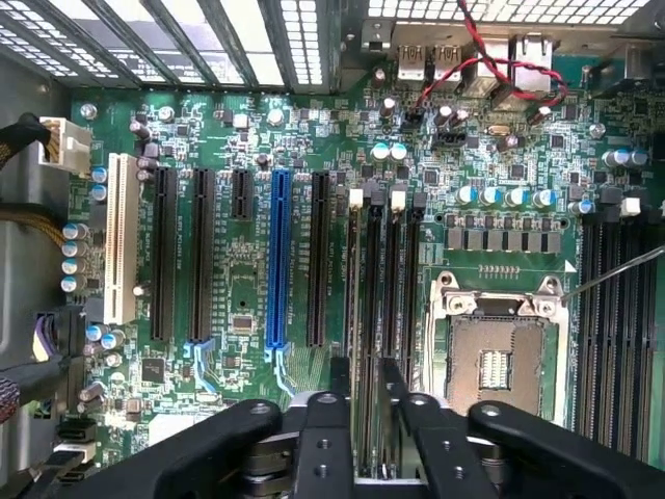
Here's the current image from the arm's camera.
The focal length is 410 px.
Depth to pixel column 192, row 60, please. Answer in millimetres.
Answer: 184mm
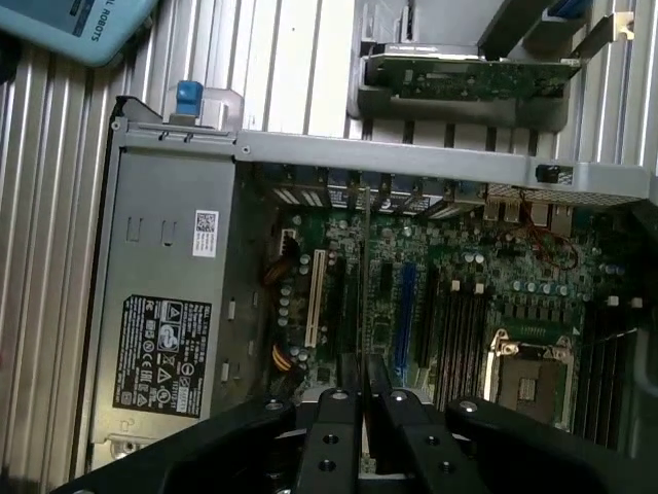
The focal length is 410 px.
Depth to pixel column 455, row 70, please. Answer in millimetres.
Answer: 318mm
